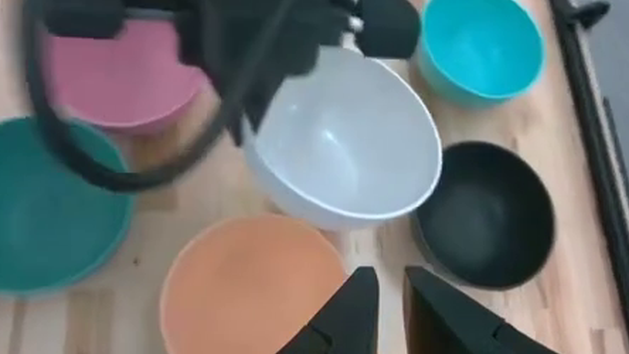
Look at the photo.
Is point column 221, row 323 at a shallower depth than point column 568, row 261? Yes or no? Yes.
Is point column 422, row 166 at a shallower depth than point column 54, row 60? Yes or no? Yes.
Is point column 257, row 9 at a shallower depth than point column 574, row 337? Yes or no? Yes.
I want to know how far point column 483, row 84 is from the camera. (in meters) Just the number. 0.553
Measure how far point column 574, row 337 and point column 221, row 323 are from each other. (in meters) Just the number. 0.378
